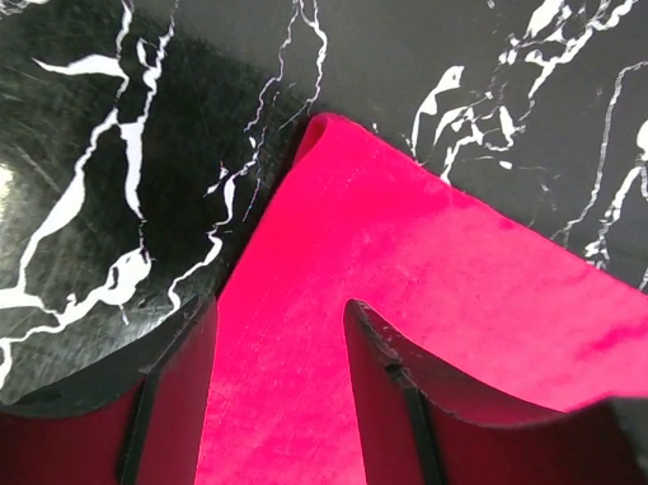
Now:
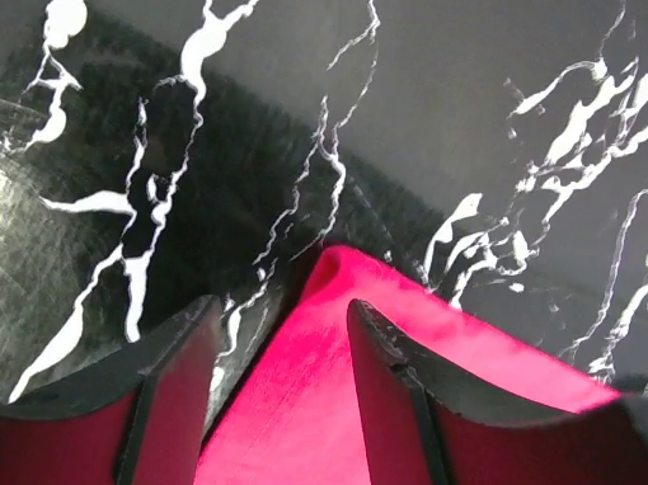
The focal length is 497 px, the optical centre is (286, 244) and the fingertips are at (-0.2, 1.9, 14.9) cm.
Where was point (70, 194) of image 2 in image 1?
[64, 58]
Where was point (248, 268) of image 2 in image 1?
[239, 136]
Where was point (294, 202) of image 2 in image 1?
[279, 70]
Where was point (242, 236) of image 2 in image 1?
[230, 104]
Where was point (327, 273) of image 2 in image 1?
[317, 142]
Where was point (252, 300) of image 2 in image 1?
[244, 169]
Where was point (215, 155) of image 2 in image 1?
[200, 21]
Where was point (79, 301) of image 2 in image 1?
[79, 165]
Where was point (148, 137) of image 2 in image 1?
[134, 2]
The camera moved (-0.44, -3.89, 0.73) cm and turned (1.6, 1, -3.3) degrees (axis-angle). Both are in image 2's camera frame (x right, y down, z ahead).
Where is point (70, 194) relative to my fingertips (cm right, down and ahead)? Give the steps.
In image 1: (64, 58)
Lens distortion: small
Corrected for the turn = (64, 58) rotated by (-1.6, -1, 3.3) degrees = (67, 60)
Disparity in y = 60 - 194 = -134 px
Pixels from centre = 60 - 244 = -184 px
Depth = (focal length · move down - pixels from centre · move ahead) / disparity = (497 · (-3.89) - (-184) · 0.73) / (-134) = (-1933.33 - (-134.32)) / (-134) = -1799.01 / (-134) = 13.4 cm
Right of the camera = (x - centre x) · depth / focal length = (70 - 286) · 13.4 / 497 = -5.8 cm
Down from the camera = (y - centre y) · depth / focal length = (194 - 244) · 13.4 / 497 = -1.3 cm
From the fingertips = (right, down, depth) - fingertips = (-5.8, -1.3, 13.4) - (-0.2, 1.9, 14.9) = (-5.6, -3.2, -1.5) cm
Is that point where the fingertips would close? no
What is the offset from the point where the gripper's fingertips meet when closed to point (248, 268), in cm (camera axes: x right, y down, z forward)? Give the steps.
In image 1: (239, 136)
Lens distortion: small
Corrected for the turn = (239, 136) rotated by (-1.6, -1, 3.3) degrees = (236, 148)
Disparity in y = 148 - 268 = -120 px
Pixels from centre = 148 - 244 = -96 px
Depth = (focal length · move down - pixels from centre · move ahead) / disparity = (497 · (-3.89) - (-96) · 0.73) / (-120) = (-1933.33 - (-70.08)) / (-120) = -1863.25 / (-120) = 15.5 cm
Right of the camera = (x - centre x) · depth / focal length = (248 - 286) · 15.5 / 497 = -1.2 cm
Down from the camera = (y - centre y) · depth / focal length = (268 - 244) · 15.5 / 497 = 0.7 cm
From the fingertips = (right, down, depth) - fingertips = (-1.2, 0.7, 15.5) - (-0.2, 1.9, 14.9) = (-1.0, -1.2, 0.6) cm
Is that point where the fingertips would close? maybe
